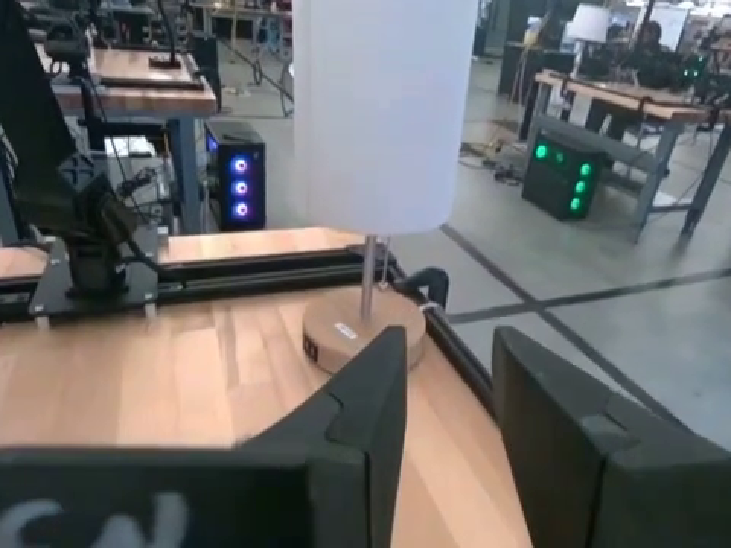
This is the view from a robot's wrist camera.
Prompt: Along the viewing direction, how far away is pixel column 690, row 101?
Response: approx. 120.4 in

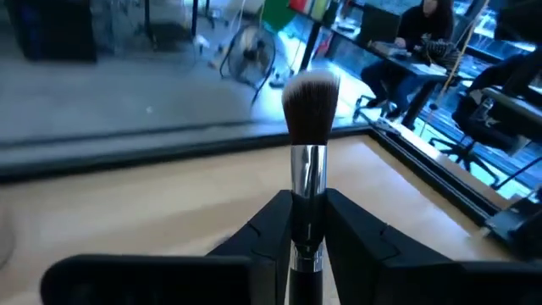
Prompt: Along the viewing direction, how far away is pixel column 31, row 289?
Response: approx. 10.0 in

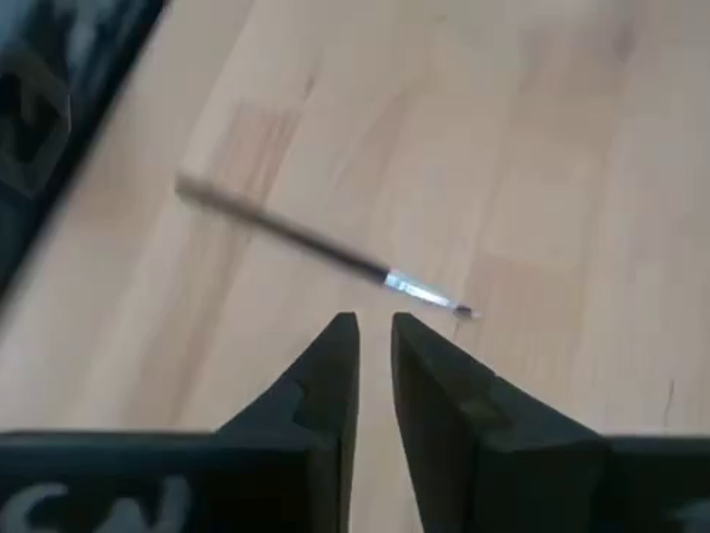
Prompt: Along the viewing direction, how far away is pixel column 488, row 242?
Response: approx. 9.1 in

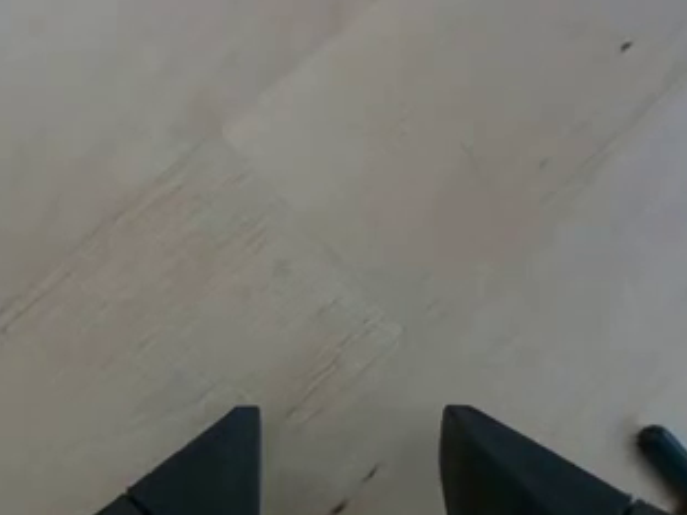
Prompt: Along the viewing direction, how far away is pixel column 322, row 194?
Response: approx. 4.8 in

